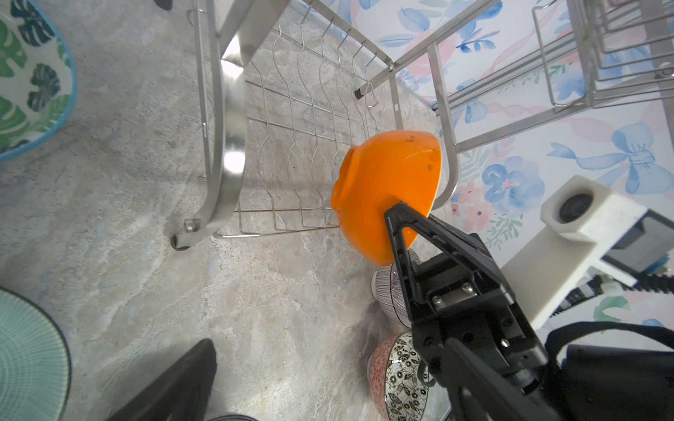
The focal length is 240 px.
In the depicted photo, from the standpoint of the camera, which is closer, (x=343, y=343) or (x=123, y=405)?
(x=123, y=405)

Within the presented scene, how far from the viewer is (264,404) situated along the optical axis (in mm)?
246

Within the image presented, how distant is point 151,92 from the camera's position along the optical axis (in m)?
0.220

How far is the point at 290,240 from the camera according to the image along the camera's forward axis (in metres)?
0.299

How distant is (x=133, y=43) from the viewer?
216 millimetres

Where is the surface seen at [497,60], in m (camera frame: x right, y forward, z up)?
(0.434, 0.618, 0.379)

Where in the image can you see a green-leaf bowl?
(32,83)

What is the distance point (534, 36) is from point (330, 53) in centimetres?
51.5

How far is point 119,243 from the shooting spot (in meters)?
0.188

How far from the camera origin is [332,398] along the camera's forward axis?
0.307 metres

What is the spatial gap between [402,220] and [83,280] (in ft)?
0.767

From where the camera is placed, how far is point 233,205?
0.412 ft

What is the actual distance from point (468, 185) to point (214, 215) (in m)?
0.781

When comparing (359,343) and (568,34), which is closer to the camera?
(359,343)

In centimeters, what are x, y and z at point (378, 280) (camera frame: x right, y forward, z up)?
(7.5, 38.1, -9.8)

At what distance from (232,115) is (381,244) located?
127 millimetres

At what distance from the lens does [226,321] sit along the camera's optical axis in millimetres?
234

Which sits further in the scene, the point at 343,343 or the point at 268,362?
the point at 343,343
